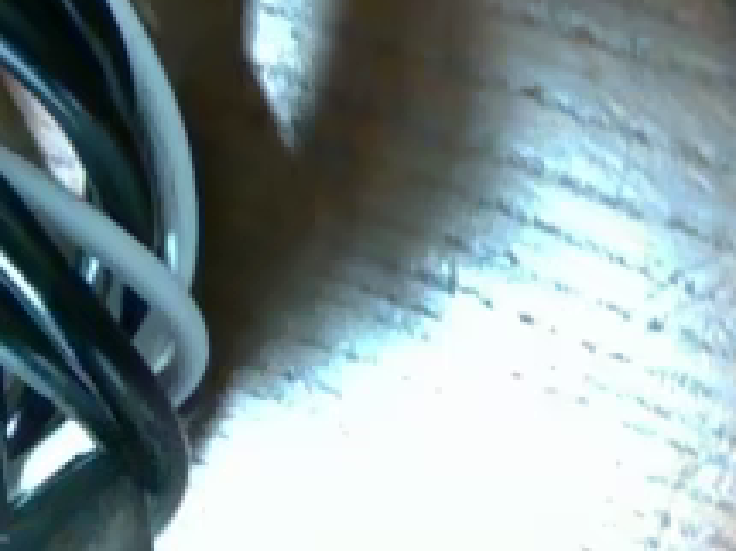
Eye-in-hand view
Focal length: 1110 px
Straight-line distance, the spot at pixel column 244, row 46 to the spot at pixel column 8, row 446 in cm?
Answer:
4.4
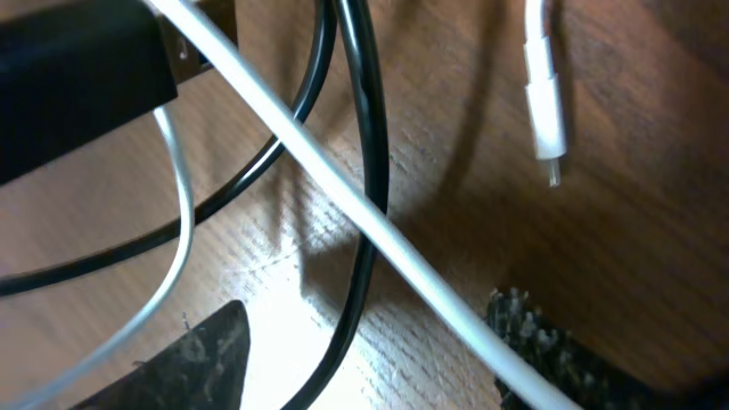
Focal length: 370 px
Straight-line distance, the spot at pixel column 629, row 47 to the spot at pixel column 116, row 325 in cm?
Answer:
17.7
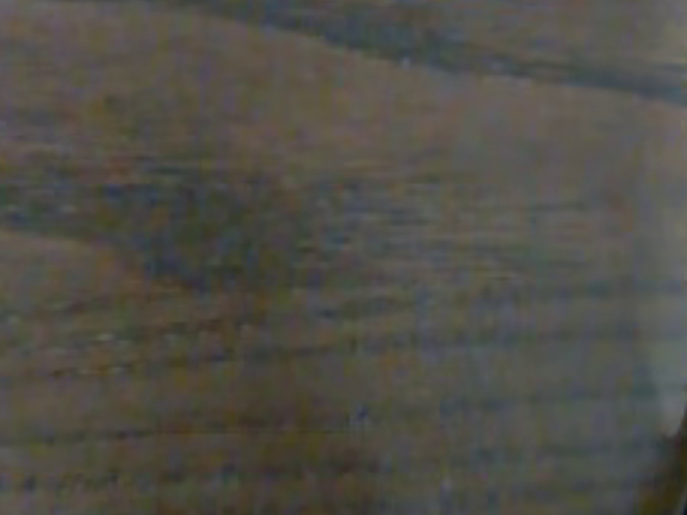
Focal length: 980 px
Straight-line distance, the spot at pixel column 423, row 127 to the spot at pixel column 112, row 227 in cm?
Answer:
2.8
